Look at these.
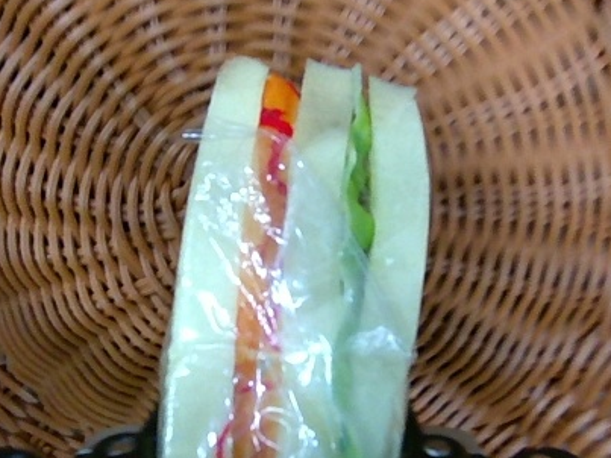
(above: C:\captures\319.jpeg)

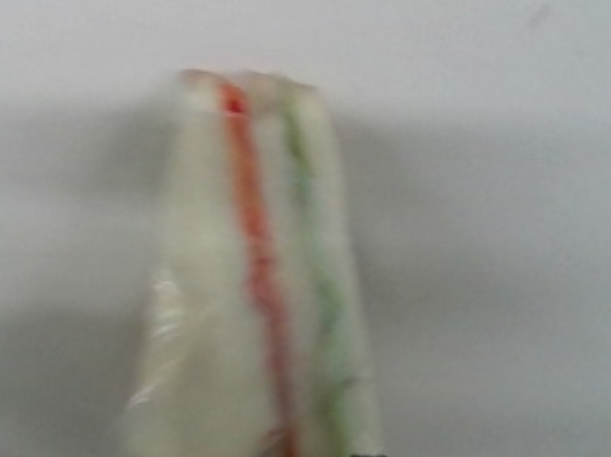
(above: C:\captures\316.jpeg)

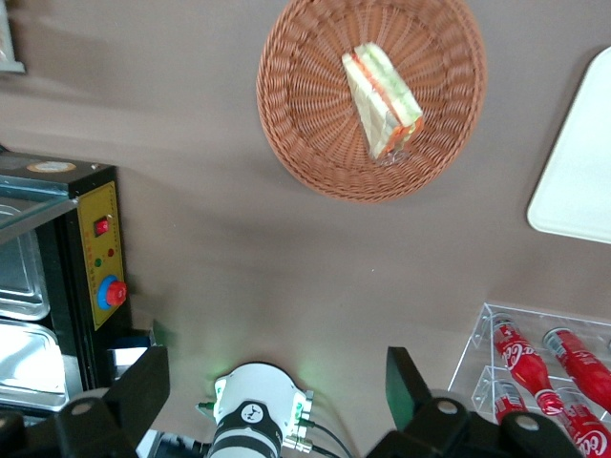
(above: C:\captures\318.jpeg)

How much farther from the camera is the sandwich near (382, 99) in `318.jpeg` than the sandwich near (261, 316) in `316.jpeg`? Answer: 18.3 centimeters.
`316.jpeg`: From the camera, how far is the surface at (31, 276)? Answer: 29.7 centimeters.
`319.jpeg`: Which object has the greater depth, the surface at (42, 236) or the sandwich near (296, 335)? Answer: The surface at (42, 236).
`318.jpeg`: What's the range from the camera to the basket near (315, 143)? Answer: 55.6 centimeters.
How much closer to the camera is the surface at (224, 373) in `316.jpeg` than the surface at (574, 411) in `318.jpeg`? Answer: 31.2 centimeters.
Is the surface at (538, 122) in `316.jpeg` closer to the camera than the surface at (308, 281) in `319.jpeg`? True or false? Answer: False.
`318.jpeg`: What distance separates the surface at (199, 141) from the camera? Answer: 57.9 centimeters.
